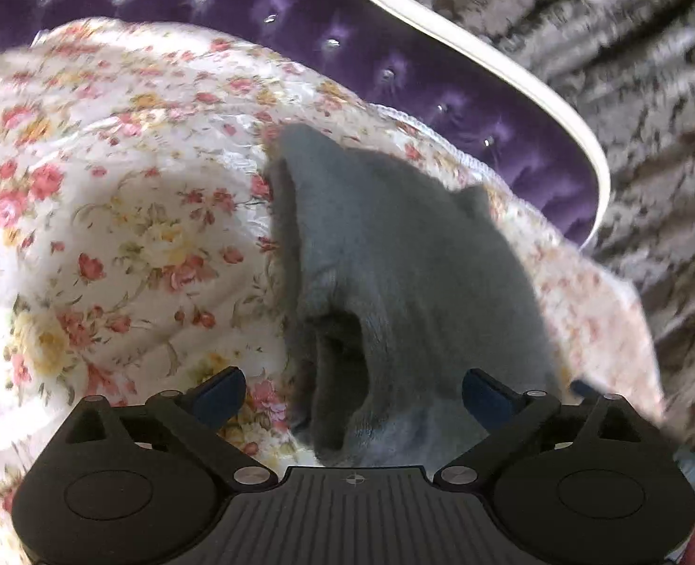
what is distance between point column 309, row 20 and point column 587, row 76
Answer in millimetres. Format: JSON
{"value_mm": 435}
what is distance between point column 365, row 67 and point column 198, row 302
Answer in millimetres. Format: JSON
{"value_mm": 409}
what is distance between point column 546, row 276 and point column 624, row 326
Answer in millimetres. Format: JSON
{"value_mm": 352}
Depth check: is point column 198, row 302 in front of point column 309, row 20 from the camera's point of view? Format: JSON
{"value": true}
